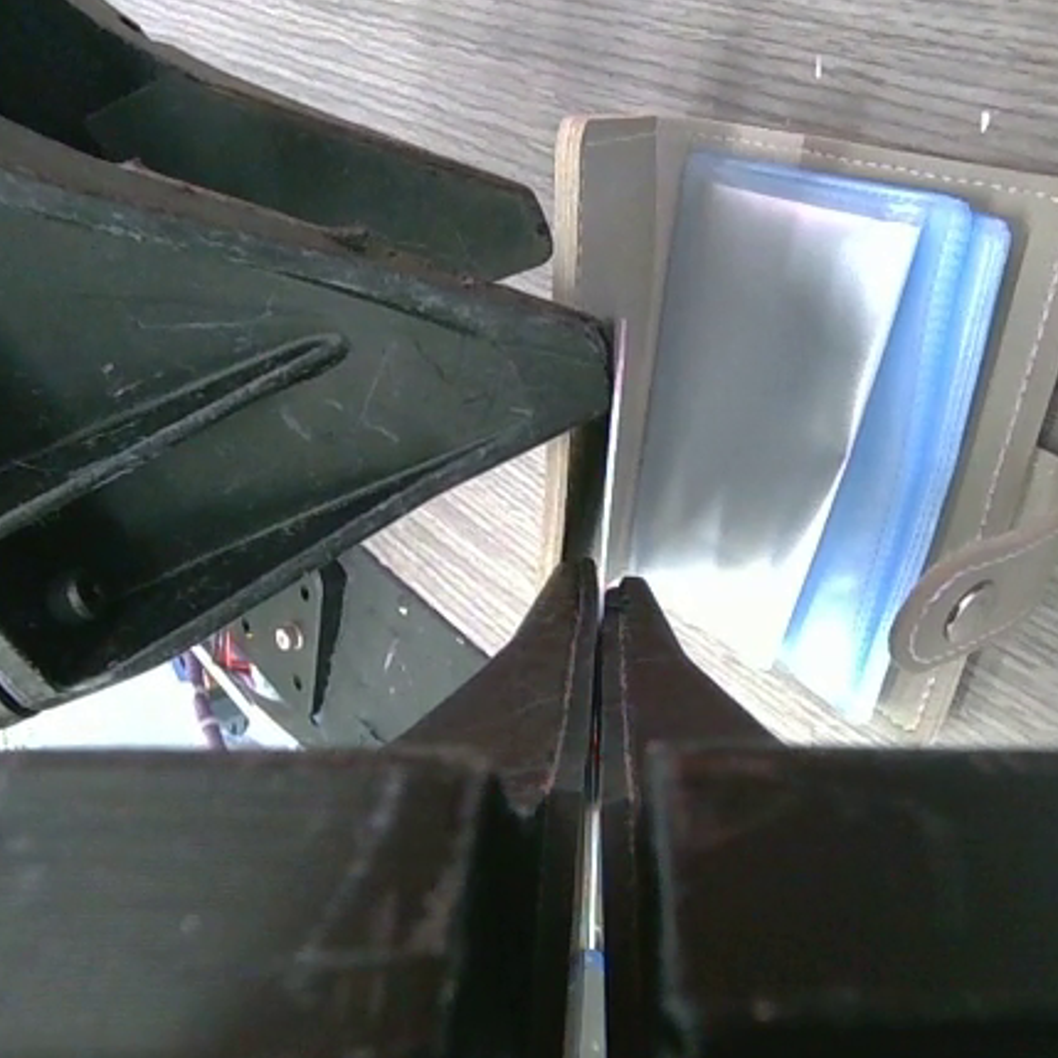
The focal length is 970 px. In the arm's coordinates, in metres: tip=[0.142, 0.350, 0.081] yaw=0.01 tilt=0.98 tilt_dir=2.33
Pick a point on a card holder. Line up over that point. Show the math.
Card holder: at (1004, 509)
Spot straight below the gripper: (810, 527)
Gap right in the picture: about 0.035 m
Gap up in the picture: about 0.010 m
Picture right, in the arm's axes = (cos(yaw), sin(yaw)) = (cos(0.01), sin(0.01)) = (1.000, 0.010)
Picture up, in the arm's axes = (-sin(yaw), cos(yaw)) = (-0.010, 1.000)
Move = gap right * picture right + gap up * picture up = 0.035 * (1.000, 0.010) + 0.010 * (-0.010, 1.000) = (0.035, 0.010) m
Goal = tip + move = (0.142, 0.350) + (0.035, 0.010) = (0.177, 0.360) m
Length of the move = sqrt(0.035^2 + 0.010^2) = 0.036 m
Lined up before the move (within 0.02 m)? 0.036 >= 0.02, so no
